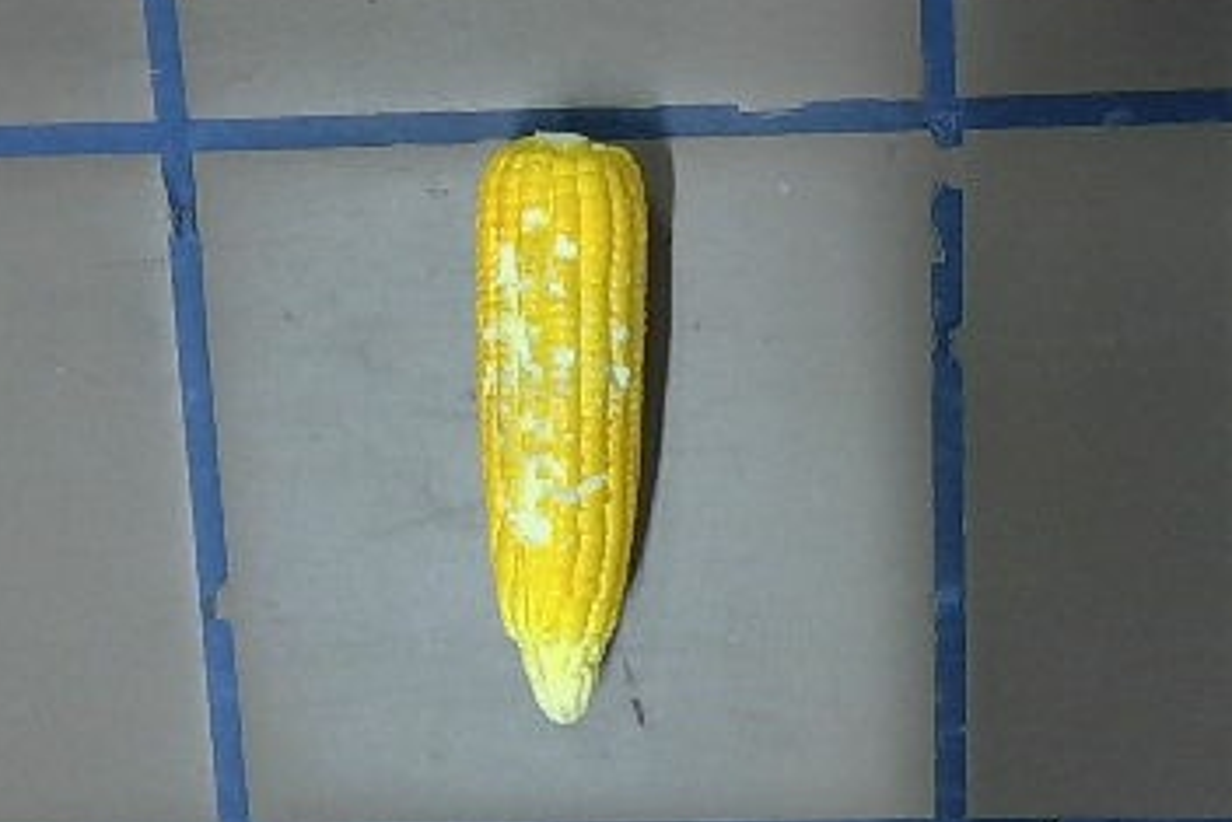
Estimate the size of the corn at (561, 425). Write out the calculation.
Actual size ≈ 18.3 cm
Opposite edges: (561, 134), (561, 722)
Size in pixels = 722 − 134 = 588 px
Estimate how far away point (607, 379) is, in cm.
46.9
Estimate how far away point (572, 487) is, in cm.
47.2
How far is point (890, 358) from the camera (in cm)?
50.9
